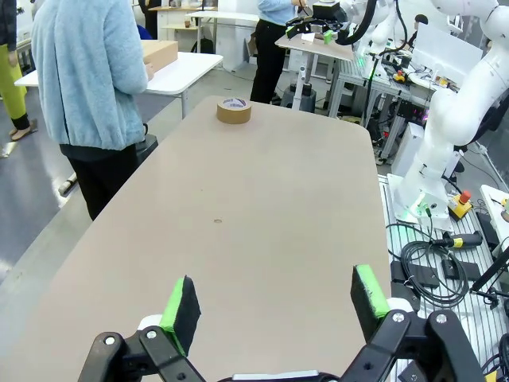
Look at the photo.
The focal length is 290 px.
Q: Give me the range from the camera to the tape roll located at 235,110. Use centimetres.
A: 81.7
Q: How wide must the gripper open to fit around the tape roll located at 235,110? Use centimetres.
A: 10.6
